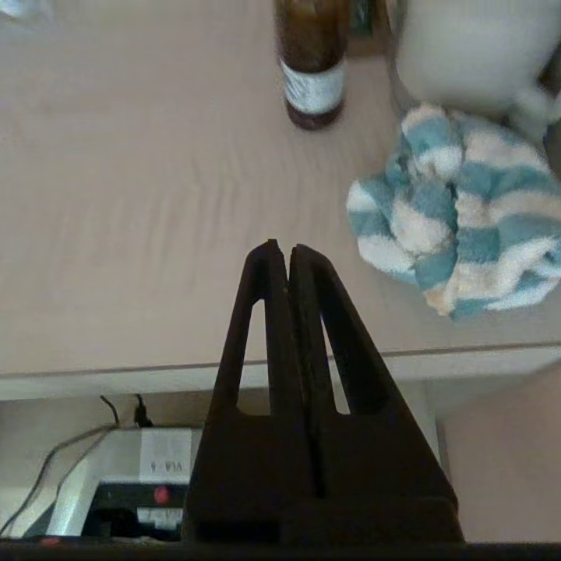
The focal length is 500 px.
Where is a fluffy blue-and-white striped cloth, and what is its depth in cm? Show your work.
Position in the image: (465, 220)
Endpoints: (390, 157), (554, 286)
Size in pixels = √((554 - 390)² + (286 - 157)²) = 209 px
Real size ≈ 18.1 cm
Depth = focal length × real size / size in pixels = 500 × 18.1 / 209 = 43.3 cm
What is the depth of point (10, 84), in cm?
66.2
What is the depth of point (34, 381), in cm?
52.7
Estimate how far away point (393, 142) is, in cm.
55.4
